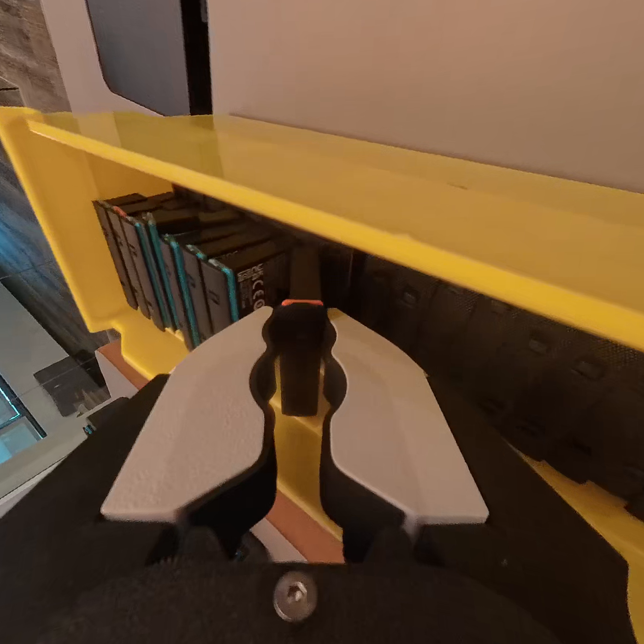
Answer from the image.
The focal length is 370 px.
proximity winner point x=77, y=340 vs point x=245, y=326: point x=245, y=326
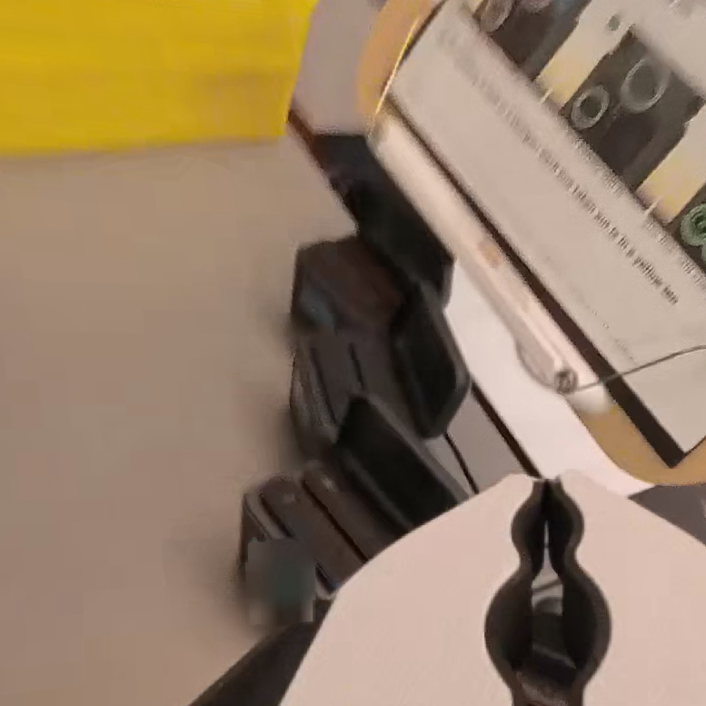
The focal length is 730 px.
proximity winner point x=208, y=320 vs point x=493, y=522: point x=493, y=522
